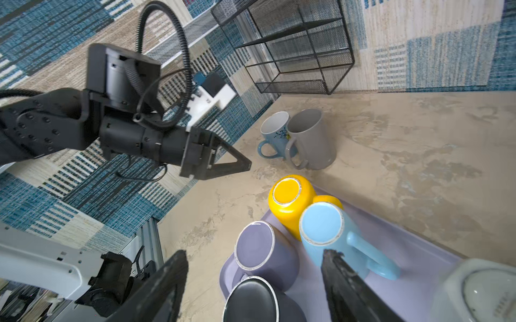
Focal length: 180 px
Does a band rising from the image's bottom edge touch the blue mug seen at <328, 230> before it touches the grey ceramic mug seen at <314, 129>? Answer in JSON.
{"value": "yes"}
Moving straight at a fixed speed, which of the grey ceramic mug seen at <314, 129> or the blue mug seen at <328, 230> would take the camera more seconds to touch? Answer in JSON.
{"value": "the grey ceramic mug"}
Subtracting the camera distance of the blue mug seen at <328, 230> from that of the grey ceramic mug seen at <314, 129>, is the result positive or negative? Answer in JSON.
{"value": "positive"}
